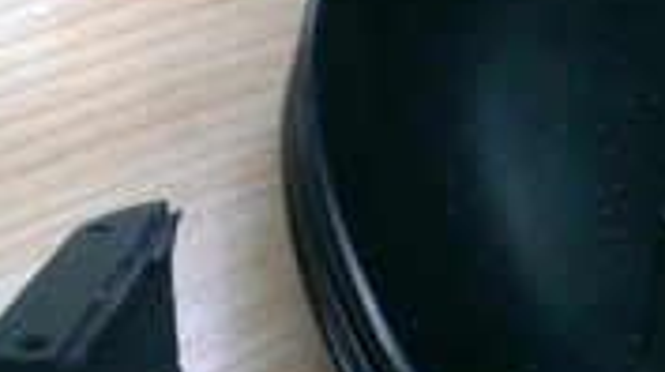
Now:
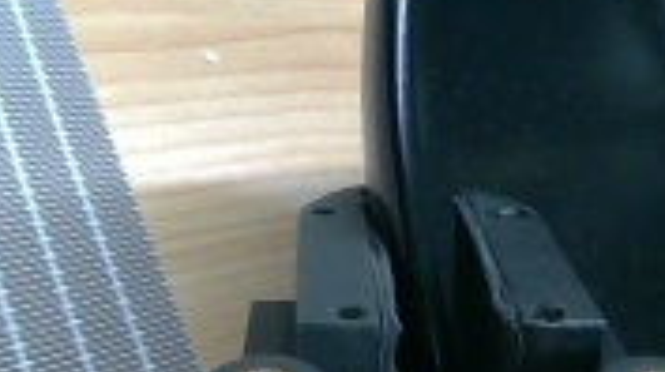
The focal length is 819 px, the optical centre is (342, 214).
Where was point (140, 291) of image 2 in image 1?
out of view
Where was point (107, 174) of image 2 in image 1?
out of view
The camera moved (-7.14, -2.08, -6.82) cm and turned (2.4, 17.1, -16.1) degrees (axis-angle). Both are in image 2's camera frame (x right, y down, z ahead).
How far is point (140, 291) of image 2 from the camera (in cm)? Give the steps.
Match in image 1: out of view, so can't triangulate
Depth ≈ 18.7 cm
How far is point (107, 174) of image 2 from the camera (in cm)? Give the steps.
Match in image 1: out of view, so can't triangulate
Depth ≈ 19.5 cm
